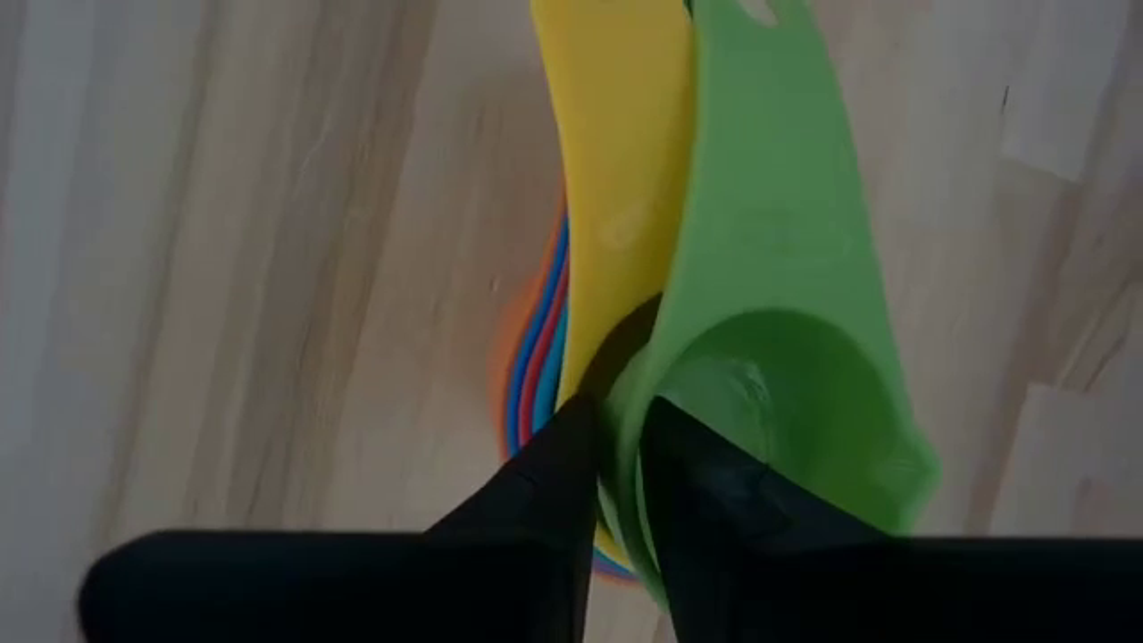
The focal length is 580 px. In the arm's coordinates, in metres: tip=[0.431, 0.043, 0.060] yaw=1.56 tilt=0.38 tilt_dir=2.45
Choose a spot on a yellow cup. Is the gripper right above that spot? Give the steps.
Yellow cup: at (618, 161)
Where the gripper would land: (561, 382)
Gap right in the image ≈ -0.006 m, after correcting for the viewing angle (in raw pixels, the point is right of the landing spot)
Gap up in the image ≈ 0.047 m
Image right, in the arm's axes = (cos(yaw), sin(yaw)) = (cos(1.56), sin(1.56)) = (0.011, 1.000)
Image up, in the arm's axes = (-sin(yaw), cos(yaw)) = (-1.000, 0.011)
Move = gap right × image right + gap up × image up = -0.006 × (0.011, 1.000) + 0.047 × (-1.000, 0.011) = (-0.047, -0.005) m
Goal = tip + move = (0.431, 0.043) + (-0.047, -0.005) = (0.384, 0.038) m
Length of the move = √((-0.047)² + (-0.005)²) = 0.047 m
Lined up (within 0.02 m)? 0.047 ≥ 0.02, so no
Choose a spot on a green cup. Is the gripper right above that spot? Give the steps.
Green cup: at (786, 306)
Where the gripper would land: (561, 382)
Gap right in the image ≈ 0.023 m
Gap up in the image ≈ 0.023 m
Image right, in the arm's axes = (cos(yaw), sin(yaw)) = (cos(1.56), sin(1.56)) = (0.011, 1.000)
Image up, in the arm's axes = (-sin(yaw), cos(yaw)) = (-1.000, 0.011)
Move = gap right × image right + gap up × image up = 0.023 × (0.011, 1.000) + 0.023 × (-1.000, 0.011) = (-0.023, 0.023) m
Goal = tip + move = (0.431, 0.043) + (-0.023, 0.023) = (0.408, 0.066) m
Length of the move = √((-0.023)² + 0.023²) = 0.033 m
Lined up (within 0.02 m)? 0.033 ≥ 0.02, so no
